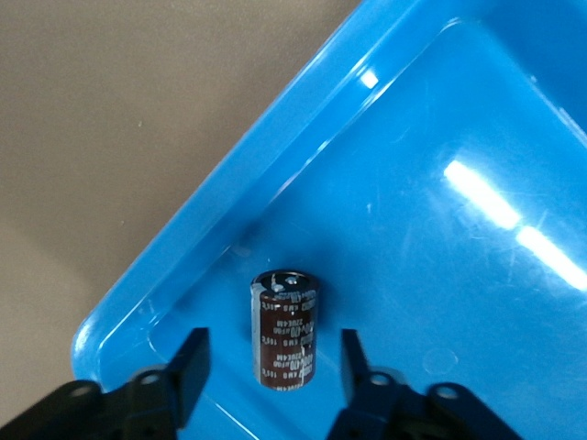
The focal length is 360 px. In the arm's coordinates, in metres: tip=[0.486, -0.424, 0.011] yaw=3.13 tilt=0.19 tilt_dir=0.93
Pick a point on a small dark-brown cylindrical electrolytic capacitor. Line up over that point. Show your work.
Small dark-brown cylindrical electrolytic capacitor: at (284, 328)
Spot straight below the gripper: (274, 358)
Error right in the picture ≈ 0.008 m
Error up in the picture ≈ 0.024 m
Picture right, in the arm's axes = (cos(yaw), sin(yaw)) = (cos(3.13), sin(3.13)) = (-1.000, 0.012)
Picture up, in the arm's axes = (-sin(yaw), cos(yaw)) = (-0.012, -1.000)
Move = error right * picture right + error up * picture up = 0.008 * (-1.000, 0.012) + 0.024 * (-0.012, -1.000) = (-0.008, -0.024) m
New position = tip + move = (0.486, -0.424) + (-0.008, -0.024) = (0.478, -0.448) m
Length of the move = sqrt((-0.008)^2 + (-0.024)^2) = 0.025 m
Lined up before the move (within 0.02 m)? 0.025 >= 0.02, so no
